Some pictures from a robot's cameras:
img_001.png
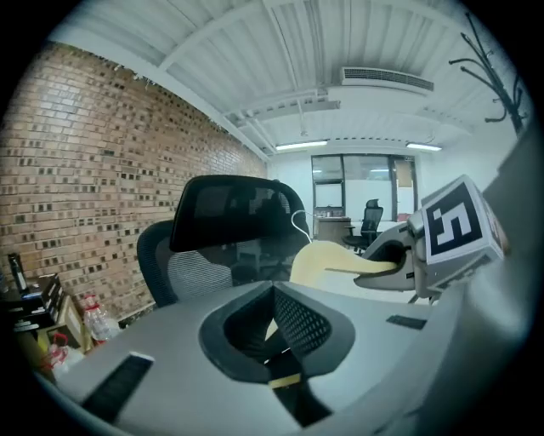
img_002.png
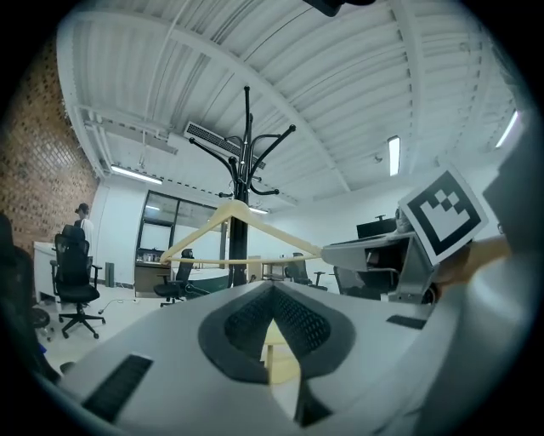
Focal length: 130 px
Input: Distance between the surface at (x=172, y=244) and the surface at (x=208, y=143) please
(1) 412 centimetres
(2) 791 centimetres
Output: 1
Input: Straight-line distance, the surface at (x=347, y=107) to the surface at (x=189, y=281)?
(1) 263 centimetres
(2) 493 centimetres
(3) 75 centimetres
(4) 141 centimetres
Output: 2
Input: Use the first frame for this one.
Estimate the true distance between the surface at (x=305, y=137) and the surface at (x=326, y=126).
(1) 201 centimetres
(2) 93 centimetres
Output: 2
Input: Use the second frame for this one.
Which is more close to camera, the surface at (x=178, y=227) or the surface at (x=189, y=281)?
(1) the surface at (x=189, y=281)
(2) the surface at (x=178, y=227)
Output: 1
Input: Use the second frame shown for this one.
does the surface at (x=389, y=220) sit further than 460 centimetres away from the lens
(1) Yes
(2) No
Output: 2
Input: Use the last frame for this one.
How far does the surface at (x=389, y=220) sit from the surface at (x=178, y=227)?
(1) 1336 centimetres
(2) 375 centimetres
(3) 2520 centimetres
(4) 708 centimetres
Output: 4
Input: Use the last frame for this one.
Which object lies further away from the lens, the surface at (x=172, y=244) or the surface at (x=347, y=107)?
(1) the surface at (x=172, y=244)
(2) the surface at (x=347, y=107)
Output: 1
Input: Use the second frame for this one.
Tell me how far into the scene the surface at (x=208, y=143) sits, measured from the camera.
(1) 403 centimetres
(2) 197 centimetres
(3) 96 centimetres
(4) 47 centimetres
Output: 2
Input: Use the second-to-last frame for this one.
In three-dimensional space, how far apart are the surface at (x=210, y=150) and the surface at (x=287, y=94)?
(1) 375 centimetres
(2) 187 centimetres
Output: 2
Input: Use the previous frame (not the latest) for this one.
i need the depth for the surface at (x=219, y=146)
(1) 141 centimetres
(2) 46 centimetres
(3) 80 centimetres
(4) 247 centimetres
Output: 4
